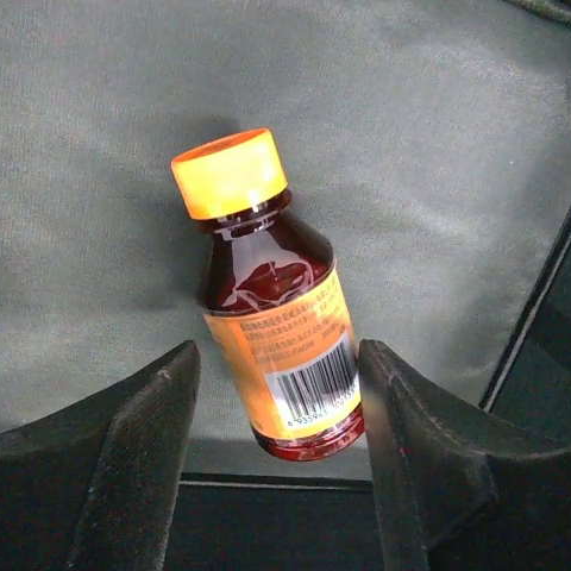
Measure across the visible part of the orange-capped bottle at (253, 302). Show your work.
Actual size ≈ 3.8 cm
Edge pixels: (205, 315), (338, 280)
Apparent size = sqrt((338 - 205)^2 + (315 - 280)^2) = 138 px
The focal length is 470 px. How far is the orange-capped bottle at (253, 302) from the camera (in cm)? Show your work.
Depth = focal length * actual size / apparent size = 470 * 3.8 / 138 = 12.9 cm
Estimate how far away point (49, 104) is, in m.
0.135
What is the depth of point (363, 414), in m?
0.140
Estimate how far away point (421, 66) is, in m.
0.152
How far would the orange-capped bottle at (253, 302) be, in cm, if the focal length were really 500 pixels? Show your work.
Depth = focal length * actual size / apparent size = 500 * 3.8 / 138 = 13.8 cm
